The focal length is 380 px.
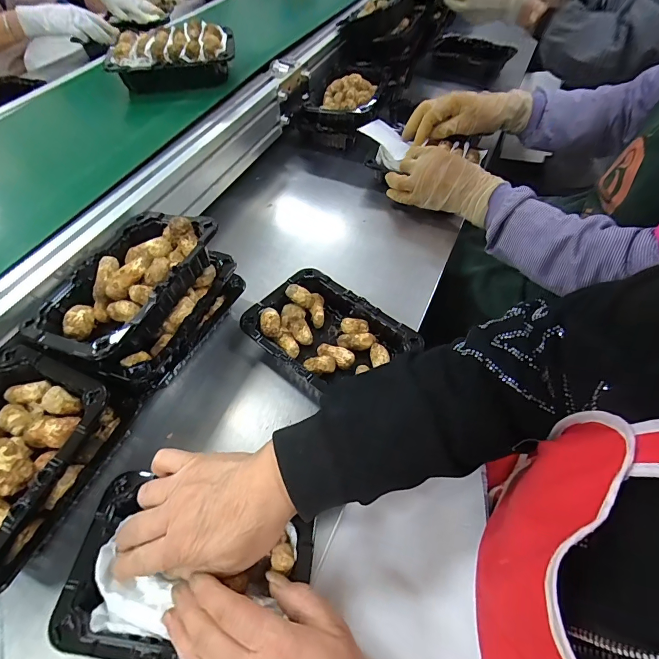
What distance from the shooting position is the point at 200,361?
1.490 feet

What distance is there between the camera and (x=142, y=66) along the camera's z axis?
0.541m

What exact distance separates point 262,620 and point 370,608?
0.127m

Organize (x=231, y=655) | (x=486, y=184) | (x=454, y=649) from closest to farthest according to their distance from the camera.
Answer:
(x=231, y=655) → (x=454, y=649) → (x=486, y=184)

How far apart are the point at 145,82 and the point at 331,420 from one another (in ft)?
1.940

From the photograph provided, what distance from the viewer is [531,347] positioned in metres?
0.271

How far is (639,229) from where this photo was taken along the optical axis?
16.61 inches

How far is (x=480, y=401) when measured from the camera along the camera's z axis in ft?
0.903

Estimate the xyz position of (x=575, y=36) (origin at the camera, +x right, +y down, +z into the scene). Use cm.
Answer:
(47.8, -57.1, 73.9)

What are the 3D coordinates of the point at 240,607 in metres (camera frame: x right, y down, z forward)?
(-0.060, 0.187, 0.255)

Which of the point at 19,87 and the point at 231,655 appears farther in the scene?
the point at 19,87

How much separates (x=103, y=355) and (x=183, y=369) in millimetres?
128

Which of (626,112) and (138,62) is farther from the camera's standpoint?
(626,112)

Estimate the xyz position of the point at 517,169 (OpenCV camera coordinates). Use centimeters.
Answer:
(49.2, -41.9, 99.5)

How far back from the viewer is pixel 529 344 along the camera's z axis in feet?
0.892

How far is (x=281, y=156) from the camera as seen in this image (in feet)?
2.251

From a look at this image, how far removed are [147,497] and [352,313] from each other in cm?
28.5

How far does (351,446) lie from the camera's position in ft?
0.964

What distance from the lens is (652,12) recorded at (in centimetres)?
65.0

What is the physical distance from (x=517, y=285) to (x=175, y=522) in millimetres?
538

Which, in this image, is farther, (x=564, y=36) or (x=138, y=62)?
(x=564, y=36)

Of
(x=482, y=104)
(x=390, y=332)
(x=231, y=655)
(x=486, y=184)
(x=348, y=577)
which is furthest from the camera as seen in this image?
(x=482, y=104)

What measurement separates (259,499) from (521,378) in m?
0.212
